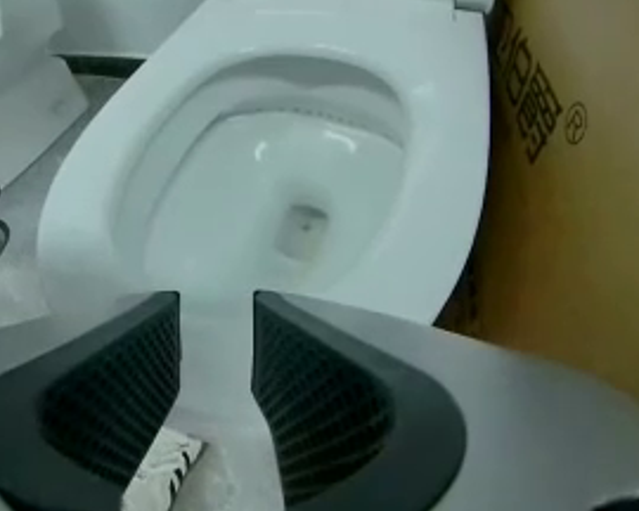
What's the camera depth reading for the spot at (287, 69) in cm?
About 38.7 centimeters
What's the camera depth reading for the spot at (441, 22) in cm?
About 35.2 centimeters
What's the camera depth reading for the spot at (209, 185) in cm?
About 45.3 centimeters
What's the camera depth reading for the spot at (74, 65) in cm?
About 96.2 centimeters
